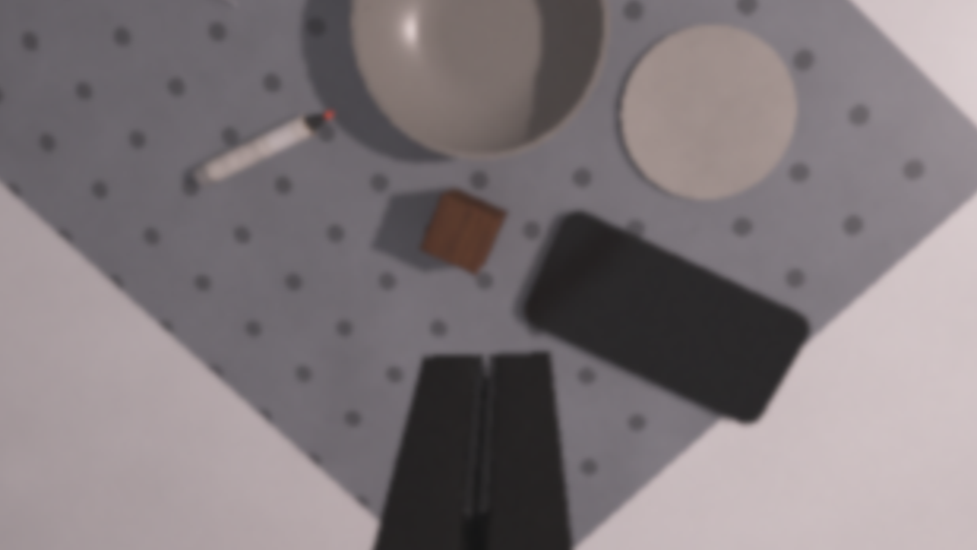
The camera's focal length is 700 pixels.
**Question:** Is the cube seen at x=463, y=229 positioned to the left or right of the gripper in this frame?
Options: right | left
**Answer:** left

**Question:** How much distance separates the camera from the bowl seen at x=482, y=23?
Options: 399 mm | 271 mm
**Answer:** 399 mm

**Question:** The coaster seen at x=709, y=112 closer than 200 mm to the fingertips?
Options: Yes | No
**Answer:** No

**Question:** Right or left: which way to slide the gripper toward the marker seen at x=260, y=146?
Options: left | right
**Answer:** left

**Question:** Ignoring left-right and up-down, how far ahead of the fingers along the tool axis is the marker seen at x=260, y=146?
Options: 301 mm | 206 mm
**Answer:** 301 mm

**Question:** Sideways distance, fingertips to the bowl?
Options: right by 20 mm | left by 20 mm
**Answer:** left by 20 mm

**Question:** Which way, and how far, should the hand shift sideways to be centered on the spot at pixel x=934, y=254?
Options: left by 239 mm | right by 239 mm
**Answer:** right by 239 mm

